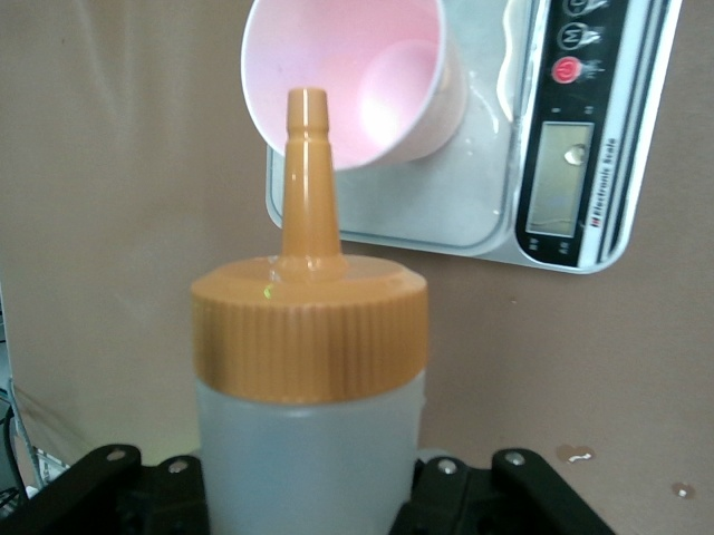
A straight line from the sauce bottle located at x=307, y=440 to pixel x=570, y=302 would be eight inches long.
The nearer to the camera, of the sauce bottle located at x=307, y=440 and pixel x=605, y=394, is the sauce bottle located at x=307, y=440.
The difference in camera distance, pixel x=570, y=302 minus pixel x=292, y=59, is three inches.
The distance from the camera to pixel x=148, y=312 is sixteen inches.
